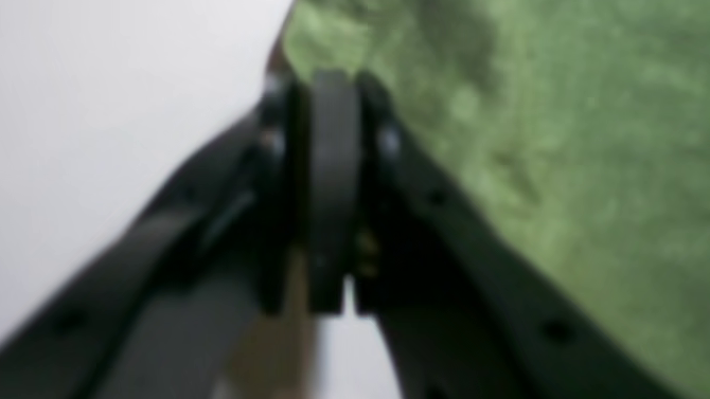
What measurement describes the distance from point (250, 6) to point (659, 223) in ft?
0.361

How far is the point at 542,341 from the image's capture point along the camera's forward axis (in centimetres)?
6.4

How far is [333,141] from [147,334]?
0.046m

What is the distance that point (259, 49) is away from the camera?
111 millimetres

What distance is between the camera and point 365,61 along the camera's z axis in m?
0.122

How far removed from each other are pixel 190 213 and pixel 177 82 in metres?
0.040

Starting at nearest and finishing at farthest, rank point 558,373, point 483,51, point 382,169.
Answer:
point 558,373, point 382,169, point 483,51

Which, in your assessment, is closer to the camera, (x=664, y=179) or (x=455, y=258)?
(x=455, y=258)

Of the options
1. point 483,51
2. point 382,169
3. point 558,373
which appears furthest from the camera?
point 483,51

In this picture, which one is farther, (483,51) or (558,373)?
(483,51)

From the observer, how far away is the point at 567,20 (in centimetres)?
13.5

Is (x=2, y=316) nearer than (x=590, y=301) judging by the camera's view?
Yes

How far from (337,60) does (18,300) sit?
7.9cm

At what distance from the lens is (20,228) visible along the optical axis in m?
0.107

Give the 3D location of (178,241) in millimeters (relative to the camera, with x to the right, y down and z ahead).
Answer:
(-23, 5, 74)

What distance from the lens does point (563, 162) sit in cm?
14.0

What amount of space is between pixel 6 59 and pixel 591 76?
0.127 meters

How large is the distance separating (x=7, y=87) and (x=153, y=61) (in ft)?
0.089

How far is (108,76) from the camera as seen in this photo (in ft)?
0.346

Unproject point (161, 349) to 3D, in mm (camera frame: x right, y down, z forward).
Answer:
(-23, 18, 69)

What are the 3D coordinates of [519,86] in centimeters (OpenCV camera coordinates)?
(3.7, -2.6, 13.3)

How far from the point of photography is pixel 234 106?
0.363 feet

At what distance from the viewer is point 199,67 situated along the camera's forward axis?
0.357 feet
